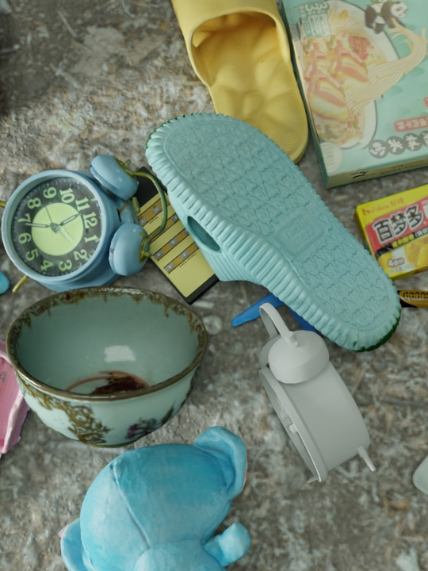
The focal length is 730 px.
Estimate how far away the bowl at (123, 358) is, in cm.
61.6
